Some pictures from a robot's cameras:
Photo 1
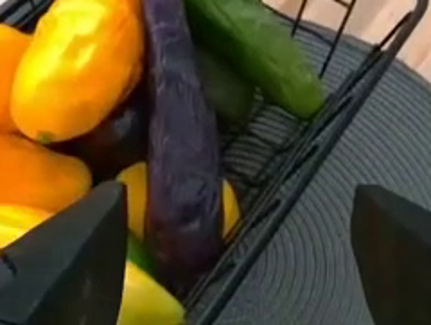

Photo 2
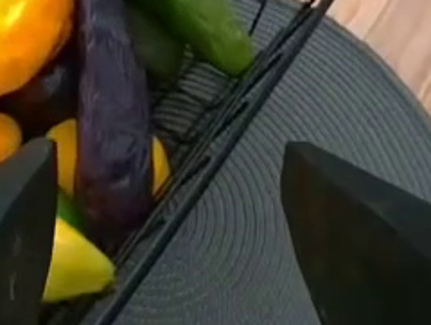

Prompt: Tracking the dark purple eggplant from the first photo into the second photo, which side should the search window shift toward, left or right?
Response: left

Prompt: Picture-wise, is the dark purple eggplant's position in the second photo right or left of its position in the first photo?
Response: left

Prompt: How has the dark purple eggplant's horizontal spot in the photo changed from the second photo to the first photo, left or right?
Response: right

